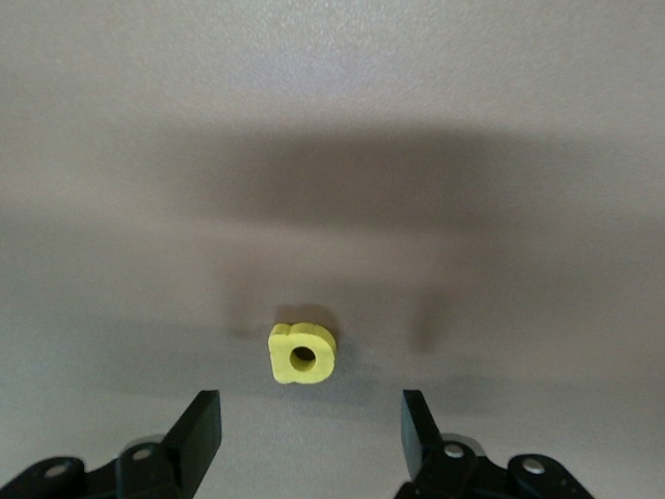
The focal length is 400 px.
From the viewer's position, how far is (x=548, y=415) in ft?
0.547

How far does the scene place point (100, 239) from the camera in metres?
0.145

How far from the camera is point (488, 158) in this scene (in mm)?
127

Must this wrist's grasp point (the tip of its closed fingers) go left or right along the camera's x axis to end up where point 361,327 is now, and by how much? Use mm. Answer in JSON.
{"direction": "right", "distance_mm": 20}

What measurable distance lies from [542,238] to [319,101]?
0.087 meters

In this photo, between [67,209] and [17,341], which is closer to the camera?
[67,209]

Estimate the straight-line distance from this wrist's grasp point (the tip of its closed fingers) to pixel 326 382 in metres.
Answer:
0.012

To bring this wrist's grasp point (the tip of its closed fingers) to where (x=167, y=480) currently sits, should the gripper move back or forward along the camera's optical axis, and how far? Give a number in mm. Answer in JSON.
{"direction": "back", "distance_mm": 72}

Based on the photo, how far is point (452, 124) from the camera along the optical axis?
0.405 ft

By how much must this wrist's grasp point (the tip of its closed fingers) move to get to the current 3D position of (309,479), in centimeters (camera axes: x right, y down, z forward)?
(-0.2, 4.5, 2.6)

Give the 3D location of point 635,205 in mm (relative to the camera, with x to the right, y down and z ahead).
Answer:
(98, -16, 130)

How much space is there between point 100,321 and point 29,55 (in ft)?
0.313

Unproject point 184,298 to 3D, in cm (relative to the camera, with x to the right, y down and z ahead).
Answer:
(-5.8, 1.7, 15.4)

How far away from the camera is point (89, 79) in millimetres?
124

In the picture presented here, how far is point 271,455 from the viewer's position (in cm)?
18.4

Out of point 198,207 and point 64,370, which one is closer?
point 198,207

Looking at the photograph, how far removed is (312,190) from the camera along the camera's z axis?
0.441 ft

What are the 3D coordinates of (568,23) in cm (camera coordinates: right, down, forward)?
(6.5, -6.4, 11.1)

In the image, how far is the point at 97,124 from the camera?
129 mm

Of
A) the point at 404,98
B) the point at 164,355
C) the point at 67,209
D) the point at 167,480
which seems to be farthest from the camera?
the point at 164,355

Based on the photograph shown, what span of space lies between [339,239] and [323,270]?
0.53 inches

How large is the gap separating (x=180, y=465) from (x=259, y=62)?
121 mm

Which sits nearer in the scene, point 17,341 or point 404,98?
point 404,98

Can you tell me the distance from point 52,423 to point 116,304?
7.9 centimetres

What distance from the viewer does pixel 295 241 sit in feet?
0.465

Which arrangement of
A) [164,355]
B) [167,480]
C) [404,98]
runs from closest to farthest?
[167,480]
[404,98]
[164,355]

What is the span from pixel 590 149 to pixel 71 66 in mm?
163
